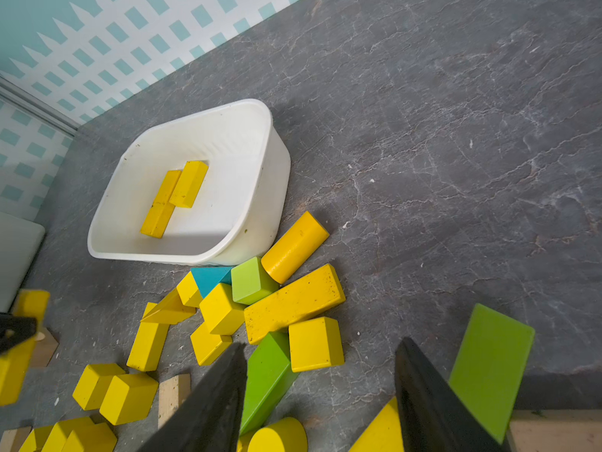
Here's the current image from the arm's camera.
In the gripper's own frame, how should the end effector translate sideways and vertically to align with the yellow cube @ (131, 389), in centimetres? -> 17.4 centimetres left, then 15.3 centimetres down.
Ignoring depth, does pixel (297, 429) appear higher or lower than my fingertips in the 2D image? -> Lower.
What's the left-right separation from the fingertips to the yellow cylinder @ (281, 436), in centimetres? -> 2.4 centimetres left.
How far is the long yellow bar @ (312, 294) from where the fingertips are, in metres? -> About 0.116 metres.
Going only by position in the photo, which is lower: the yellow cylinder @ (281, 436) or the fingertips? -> The yellow cylinder @ (281, 436).
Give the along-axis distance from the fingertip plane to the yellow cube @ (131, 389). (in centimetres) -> About 8.2 centimetres.
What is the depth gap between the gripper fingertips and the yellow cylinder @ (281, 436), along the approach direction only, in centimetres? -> About 2.7 centimetres.
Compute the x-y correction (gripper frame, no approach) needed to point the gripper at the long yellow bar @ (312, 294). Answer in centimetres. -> 0.6 centimetres left, then 6.0 centimetres down.
